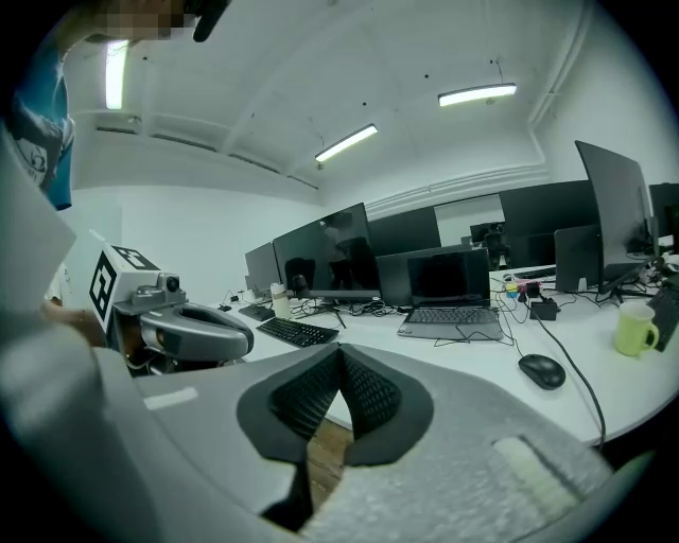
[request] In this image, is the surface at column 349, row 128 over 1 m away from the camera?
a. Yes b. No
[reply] a
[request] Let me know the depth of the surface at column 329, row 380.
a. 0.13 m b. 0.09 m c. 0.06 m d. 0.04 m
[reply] b
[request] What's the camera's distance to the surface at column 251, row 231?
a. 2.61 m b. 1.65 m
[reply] a
